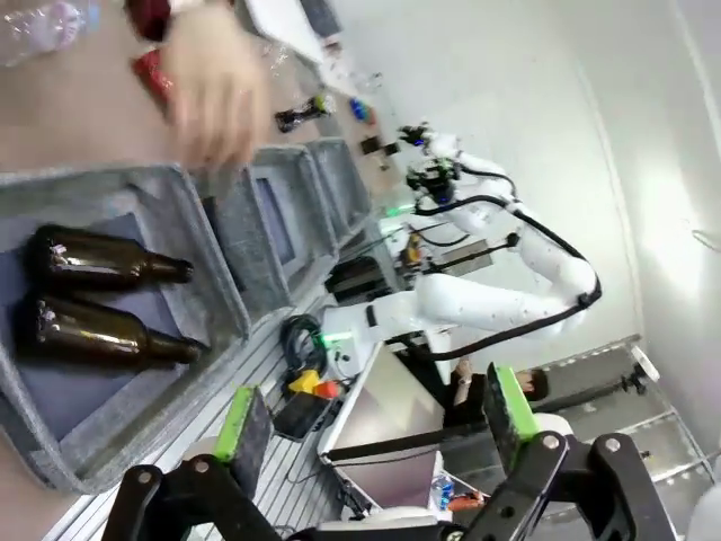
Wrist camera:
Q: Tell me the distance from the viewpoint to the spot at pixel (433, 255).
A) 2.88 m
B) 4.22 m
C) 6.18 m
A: A) 2.88 m
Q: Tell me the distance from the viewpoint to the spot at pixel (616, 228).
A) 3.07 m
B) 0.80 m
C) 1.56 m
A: A) 3.07 m
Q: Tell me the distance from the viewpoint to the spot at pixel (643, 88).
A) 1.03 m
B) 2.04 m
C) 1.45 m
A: B) 2.04 m
